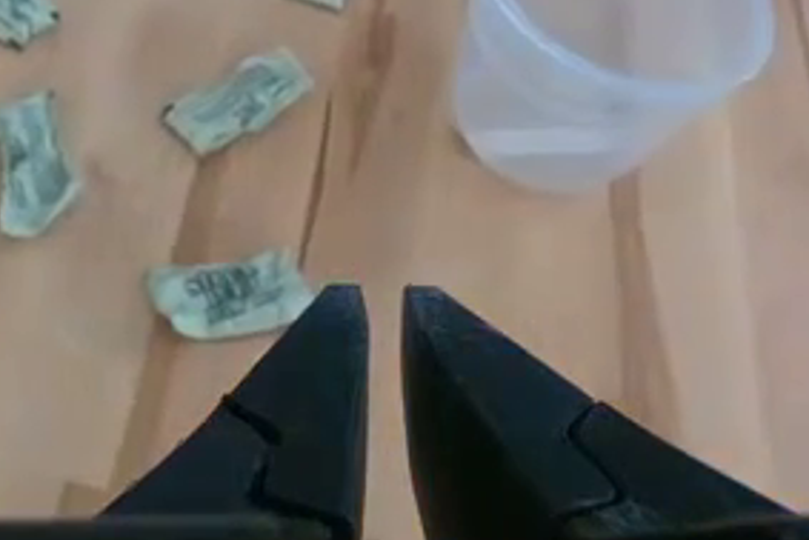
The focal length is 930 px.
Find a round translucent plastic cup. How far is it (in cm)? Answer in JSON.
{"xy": [616, 38], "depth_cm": 39.2}
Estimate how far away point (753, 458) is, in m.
0.320
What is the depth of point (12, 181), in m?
0.320
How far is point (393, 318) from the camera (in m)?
0.324
